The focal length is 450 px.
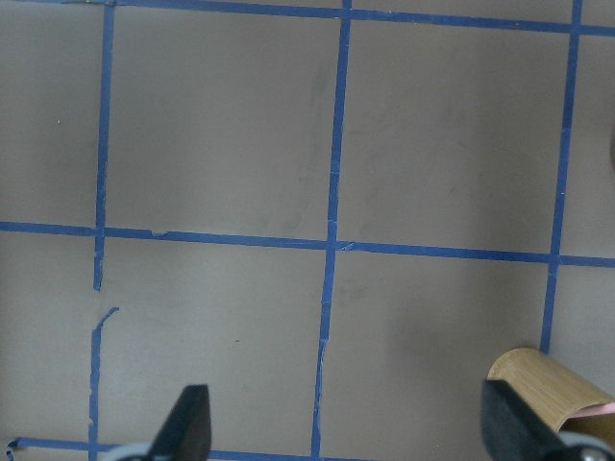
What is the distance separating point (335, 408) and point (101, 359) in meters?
0.260

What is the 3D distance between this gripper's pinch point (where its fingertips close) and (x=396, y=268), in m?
0.324

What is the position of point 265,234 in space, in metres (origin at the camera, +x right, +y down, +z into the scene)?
(-0.045, 0.003, 0.471)

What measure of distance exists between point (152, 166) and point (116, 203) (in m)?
0.054

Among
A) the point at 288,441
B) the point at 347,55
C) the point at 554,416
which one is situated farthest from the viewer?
the point at 288,441

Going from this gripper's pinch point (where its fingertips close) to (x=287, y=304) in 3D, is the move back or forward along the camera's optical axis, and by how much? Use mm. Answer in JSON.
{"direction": "forward", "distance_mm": 317}

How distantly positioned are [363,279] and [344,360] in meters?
0.091

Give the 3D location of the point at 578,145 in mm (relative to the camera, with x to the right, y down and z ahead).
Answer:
(281, -90, 463)

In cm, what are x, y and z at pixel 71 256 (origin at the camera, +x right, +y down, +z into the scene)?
(-25.2, 2.6, 47.4)

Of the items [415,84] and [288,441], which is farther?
[288,441]

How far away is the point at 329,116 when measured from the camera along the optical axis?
1.512ft

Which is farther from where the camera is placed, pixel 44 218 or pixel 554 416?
pixel 44 218

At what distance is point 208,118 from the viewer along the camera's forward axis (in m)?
0.461

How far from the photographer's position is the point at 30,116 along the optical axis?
46.1 cm

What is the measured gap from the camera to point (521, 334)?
1.572 feet

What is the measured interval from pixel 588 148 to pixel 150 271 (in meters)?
0.477

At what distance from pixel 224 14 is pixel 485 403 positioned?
17.25 inches

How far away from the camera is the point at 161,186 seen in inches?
18.41

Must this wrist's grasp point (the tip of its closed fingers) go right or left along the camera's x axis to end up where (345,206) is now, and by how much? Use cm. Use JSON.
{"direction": "right", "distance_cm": 2.6}

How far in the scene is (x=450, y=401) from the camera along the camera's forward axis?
0.485 meters

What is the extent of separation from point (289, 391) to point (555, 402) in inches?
10.05

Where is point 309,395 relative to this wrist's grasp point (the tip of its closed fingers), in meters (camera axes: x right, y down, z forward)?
(-0.011, 0.119, 0.324)

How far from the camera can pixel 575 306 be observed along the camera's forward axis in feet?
1.565

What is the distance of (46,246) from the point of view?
47.3 cm

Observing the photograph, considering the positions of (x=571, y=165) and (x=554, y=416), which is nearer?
(x=554, y=416)

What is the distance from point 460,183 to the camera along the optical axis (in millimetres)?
466

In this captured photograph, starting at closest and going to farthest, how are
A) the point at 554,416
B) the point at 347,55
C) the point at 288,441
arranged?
the point at 554,416
the point at 347,55
the point at 288,441
